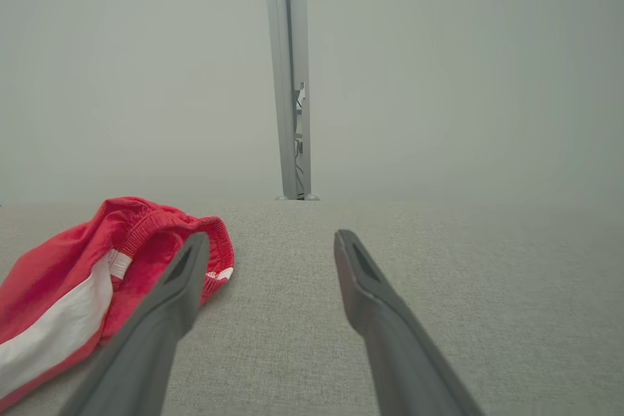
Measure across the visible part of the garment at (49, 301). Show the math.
Actual size ≈ 8.7 cm
Edge pixels: (24, 254), (81, 360)
Size in the image = √((81 - 24)² + (360 - 254)²) = 120 px
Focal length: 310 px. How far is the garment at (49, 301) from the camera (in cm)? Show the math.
Distance from the camera = focal length · actual size / size in the image = 310 · 8.7 / 120 = 22.5 cm
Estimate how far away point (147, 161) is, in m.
0.811
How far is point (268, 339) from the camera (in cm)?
23.4
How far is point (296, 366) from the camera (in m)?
0.214
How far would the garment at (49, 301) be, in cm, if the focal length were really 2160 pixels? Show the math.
Distance from the camera = focal length · actual size / size in the image = 2160 · 8.7 / 120 = 156.6 cm
